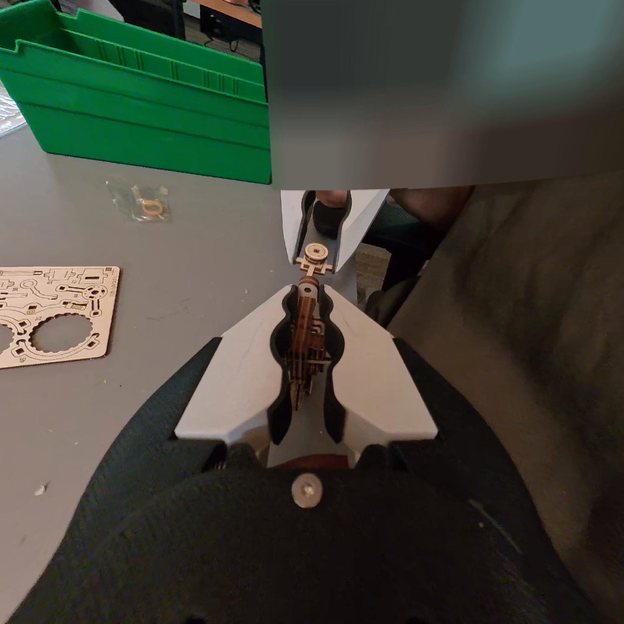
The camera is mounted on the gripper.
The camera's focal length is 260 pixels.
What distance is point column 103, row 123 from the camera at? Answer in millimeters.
~292 millimeters
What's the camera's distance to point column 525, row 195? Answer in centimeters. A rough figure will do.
~21 centimeters
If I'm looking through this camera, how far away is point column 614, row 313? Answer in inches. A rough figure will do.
~6 inches
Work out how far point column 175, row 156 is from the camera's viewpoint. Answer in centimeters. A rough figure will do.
~34 centimeters
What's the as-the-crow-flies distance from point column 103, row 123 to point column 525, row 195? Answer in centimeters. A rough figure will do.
~43 centimeters
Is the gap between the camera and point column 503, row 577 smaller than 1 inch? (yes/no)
no
